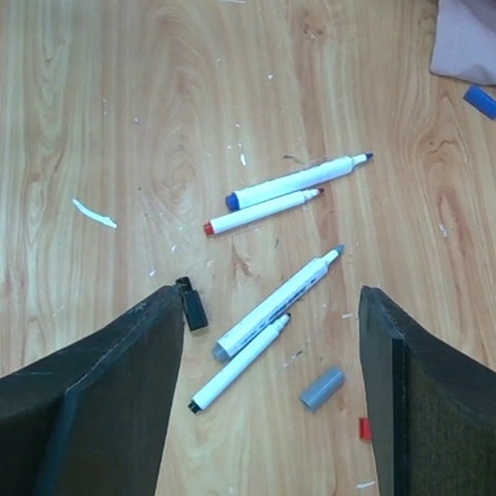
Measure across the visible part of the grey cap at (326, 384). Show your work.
Actual size ≈ 3.0 cm
Opposite edges: (305, 404), (341, 372)
Size in the image = √((341 - 305)² + (404 - 372)²) = 48 px
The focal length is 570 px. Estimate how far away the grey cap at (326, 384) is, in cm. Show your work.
Distance = focal length × actual size / size in the image = 570 × 3.0 / 48 = 35.6 cm
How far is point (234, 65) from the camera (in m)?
0.418
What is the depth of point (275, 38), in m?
0.430
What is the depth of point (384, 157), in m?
0.418
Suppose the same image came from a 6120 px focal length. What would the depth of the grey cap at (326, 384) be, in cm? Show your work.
Distance = focal length × actual size / size in the image = 6120 × 3.0 / 48 = 382.5 cm
